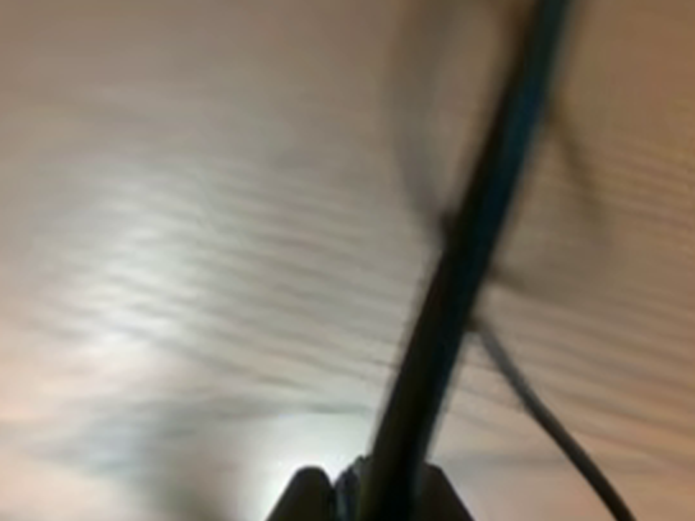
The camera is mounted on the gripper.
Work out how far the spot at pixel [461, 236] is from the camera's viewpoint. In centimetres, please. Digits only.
25.3
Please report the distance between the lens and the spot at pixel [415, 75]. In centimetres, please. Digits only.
23.5
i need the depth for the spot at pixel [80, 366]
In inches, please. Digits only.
10.4
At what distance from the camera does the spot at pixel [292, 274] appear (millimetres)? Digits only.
256
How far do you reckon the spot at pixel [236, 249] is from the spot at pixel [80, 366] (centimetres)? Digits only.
6.4
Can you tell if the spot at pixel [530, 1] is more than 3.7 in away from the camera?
Yes.
